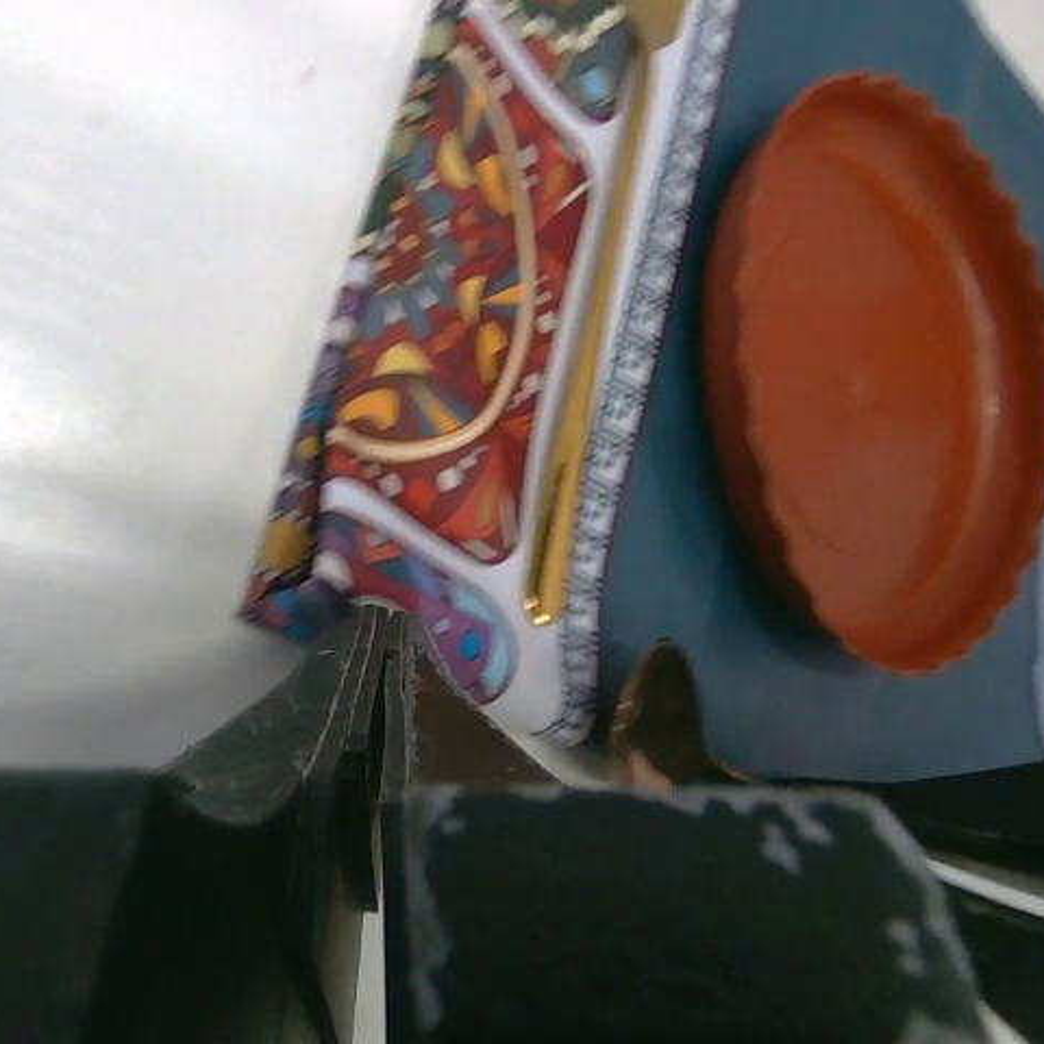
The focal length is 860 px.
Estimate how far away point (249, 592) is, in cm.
15.9
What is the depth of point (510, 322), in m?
0.187
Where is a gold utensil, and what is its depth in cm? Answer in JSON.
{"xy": [542, 592], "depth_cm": 18.2}
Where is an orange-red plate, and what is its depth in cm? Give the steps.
Position in the image: (879, 346)
Edge pixels: (883, 79), (883, 666)
Size in the image = 666 − 79 = 587 px
Physical size ≈ 17.7 cm
Depth = focal length × physical size ÷ size in the image = 860 × 17.7 ÷ 587 = 25.9 cm
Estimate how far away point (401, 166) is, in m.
0.171
